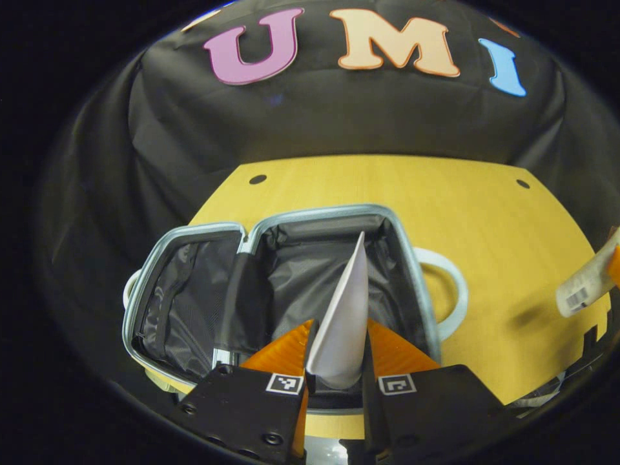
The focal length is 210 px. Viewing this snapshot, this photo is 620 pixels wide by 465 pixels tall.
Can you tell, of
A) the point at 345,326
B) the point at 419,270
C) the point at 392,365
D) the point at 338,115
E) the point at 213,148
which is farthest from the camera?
the point at 213,148

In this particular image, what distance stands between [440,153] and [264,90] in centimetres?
57.7

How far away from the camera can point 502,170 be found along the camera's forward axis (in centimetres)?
44.9

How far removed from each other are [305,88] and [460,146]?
51.1 centimetres

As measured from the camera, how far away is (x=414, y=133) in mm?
489

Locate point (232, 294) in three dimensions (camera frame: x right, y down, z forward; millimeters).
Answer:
(-97, 84, 230)

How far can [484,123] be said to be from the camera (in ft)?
1.24

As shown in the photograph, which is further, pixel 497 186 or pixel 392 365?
pixel 497 186

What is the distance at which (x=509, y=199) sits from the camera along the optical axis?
1.137ft

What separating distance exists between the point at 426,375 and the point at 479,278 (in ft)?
0.96

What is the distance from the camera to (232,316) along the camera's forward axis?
8.16 inches

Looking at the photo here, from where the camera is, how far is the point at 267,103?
1.555ft

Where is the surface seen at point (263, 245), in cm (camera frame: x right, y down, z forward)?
(-7.4, 2.3, 31.6)

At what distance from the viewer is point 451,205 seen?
37.6cm

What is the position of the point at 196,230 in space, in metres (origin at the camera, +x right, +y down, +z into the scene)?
(-0.214, -0.006, 0.346)

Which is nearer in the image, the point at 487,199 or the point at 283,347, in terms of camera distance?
the point at 283,347

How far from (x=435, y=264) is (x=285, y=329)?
22.4cm

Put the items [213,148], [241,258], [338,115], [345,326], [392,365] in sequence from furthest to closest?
[213,148] → [338,115] → [241,258] → [345,326] → [392,365]

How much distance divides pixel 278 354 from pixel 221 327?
0.14m

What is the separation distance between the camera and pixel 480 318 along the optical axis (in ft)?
0.65

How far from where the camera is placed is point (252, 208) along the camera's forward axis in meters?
0.49

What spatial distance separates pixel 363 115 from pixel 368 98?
0.06 m
